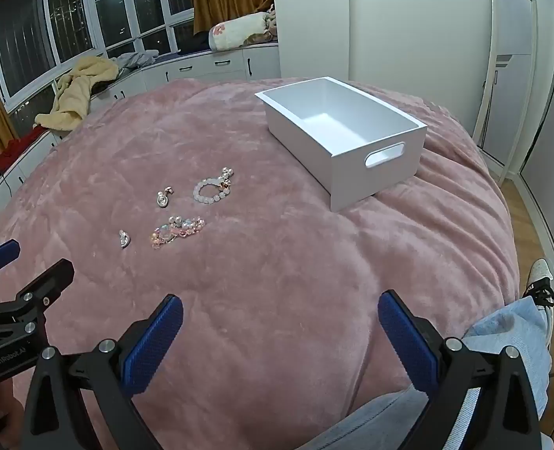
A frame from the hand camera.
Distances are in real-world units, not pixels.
From the spot at (408, 299) to the spot at (420, 283) it is 0.024 m.
The depth at the spot at (340, 185) is 0.312 m.
The distance between the lens and the spot at (346, 282) is 0.260 m.
The straight-line distance between the spot at (340, 185) and the spot at (479, 132) is 1.374 m.
